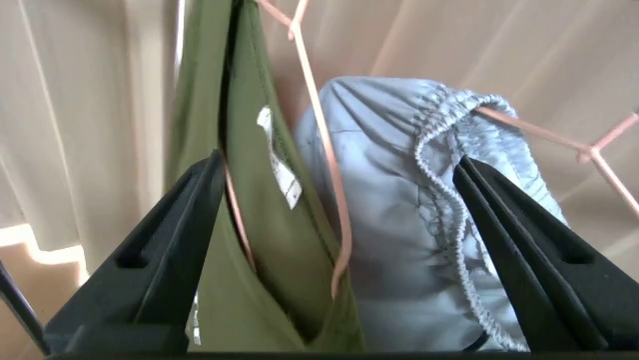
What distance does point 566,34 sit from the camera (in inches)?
14.21

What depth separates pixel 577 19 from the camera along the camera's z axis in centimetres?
34.9

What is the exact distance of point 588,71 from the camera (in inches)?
15.33

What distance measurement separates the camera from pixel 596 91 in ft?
1.335
